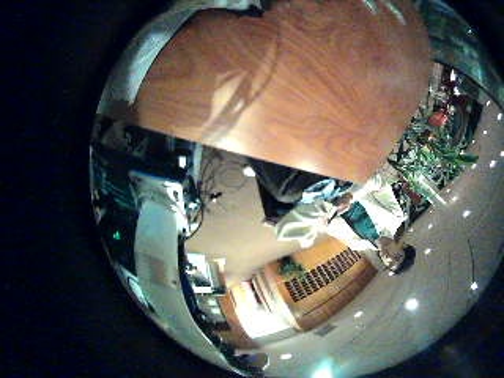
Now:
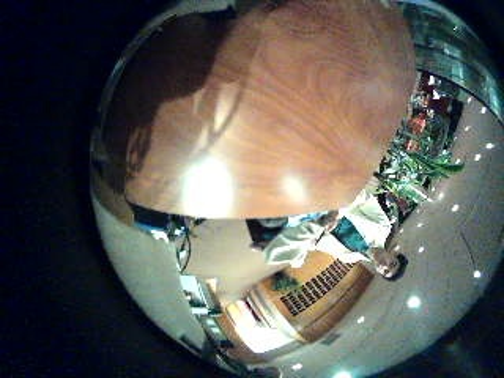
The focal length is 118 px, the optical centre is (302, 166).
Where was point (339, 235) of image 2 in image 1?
[350, 220]
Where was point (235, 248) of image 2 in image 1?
[247, 227]
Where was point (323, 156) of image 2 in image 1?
[343, 111]
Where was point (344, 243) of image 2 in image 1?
[354, 229]
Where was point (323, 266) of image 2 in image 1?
[330, 256]
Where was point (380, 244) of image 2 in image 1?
[390, 234]
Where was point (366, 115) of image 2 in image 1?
[383, 83]
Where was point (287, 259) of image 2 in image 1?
[298, 235]
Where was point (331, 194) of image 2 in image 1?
[348, 159]
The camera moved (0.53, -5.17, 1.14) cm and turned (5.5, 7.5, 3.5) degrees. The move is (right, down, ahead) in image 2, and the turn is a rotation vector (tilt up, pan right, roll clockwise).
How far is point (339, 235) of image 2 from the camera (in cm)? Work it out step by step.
Match in image 1: (350, 220)
Lens distortion: too large to triangulate
Depth ~ 73.0 cm
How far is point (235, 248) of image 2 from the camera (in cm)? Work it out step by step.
Match in image 1: (247, 227)
Lens distortion: too large to triangulate
Depth ~ 135.2 cm
